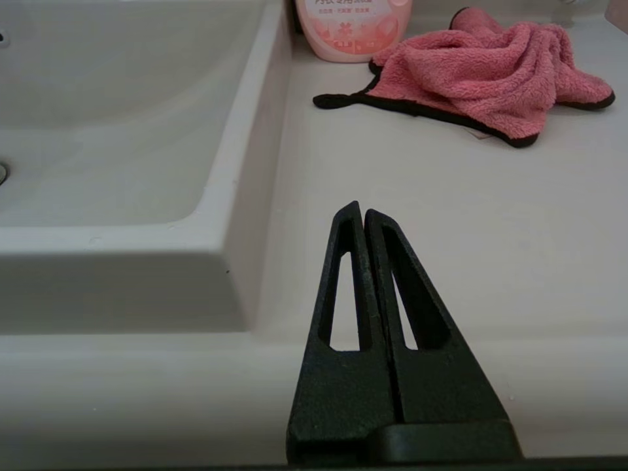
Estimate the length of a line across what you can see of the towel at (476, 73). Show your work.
Real size ≈ 20.0 cm
Endpoints: (376, 54), (614, 101)
Apparent size = √((614 - 376)² + (101 - 54)²) = 243 px
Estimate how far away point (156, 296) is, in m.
0.18
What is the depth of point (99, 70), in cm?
40.8
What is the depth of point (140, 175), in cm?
34.7
